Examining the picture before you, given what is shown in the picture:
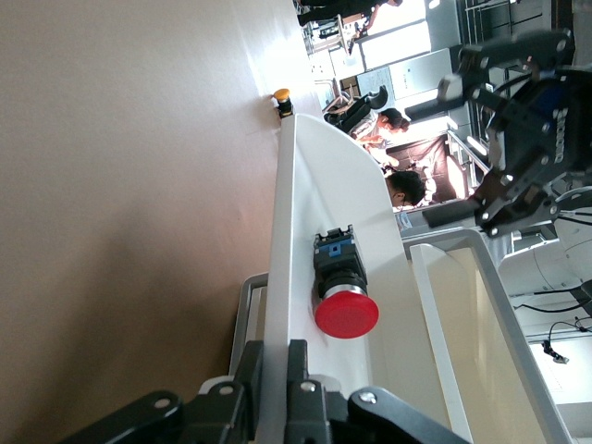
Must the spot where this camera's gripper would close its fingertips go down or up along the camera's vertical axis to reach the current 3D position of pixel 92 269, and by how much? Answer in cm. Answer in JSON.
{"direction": "up", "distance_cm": 3.2}

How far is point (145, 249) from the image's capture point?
30.7 cm

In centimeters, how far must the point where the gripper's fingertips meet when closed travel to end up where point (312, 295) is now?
7.3

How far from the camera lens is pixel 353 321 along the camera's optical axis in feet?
0.716

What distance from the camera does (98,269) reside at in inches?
10.06

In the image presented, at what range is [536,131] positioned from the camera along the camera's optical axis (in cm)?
35.7

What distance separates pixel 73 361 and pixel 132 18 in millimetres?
323

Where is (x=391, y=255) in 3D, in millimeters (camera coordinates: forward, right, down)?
(404, 105, 33)

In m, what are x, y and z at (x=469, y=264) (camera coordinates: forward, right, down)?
(0.394, 0.188, 0.042)

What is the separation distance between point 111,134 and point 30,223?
110 millimetres

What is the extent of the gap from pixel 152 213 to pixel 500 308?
335 millimetres

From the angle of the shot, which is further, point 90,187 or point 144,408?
point 90,187

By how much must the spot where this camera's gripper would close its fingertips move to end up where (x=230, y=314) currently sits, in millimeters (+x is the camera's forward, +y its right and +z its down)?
(255, -69, 42)

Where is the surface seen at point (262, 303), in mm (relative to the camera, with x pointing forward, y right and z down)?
(440, -45, 95)

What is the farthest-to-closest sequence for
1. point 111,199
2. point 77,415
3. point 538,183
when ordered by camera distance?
point 538,183 → point 111,199 → point 77,415

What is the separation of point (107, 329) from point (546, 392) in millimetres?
332

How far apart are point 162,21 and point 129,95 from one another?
142 millimetres

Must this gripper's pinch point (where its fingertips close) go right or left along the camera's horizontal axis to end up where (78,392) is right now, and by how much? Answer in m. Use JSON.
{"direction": "left", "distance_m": 0.127}

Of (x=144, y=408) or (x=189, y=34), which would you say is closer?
(x=144, y=408)

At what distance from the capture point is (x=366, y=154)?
0.324m

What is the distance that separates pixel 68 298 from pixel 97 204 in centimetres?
7.3

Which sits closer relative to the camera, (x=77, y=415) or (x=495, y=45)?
(x=77, y=415)

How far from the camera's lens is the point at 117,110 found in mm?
308

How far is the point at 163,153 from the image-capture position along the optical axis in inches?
14.17

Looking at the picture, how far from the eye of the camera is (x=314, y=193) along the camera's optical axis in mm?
311

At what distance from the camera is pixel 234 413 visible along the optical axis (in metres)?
0.105

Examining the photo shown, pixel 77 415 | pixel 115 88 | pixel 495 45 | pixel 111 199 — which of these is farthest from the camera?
pixel 495 45
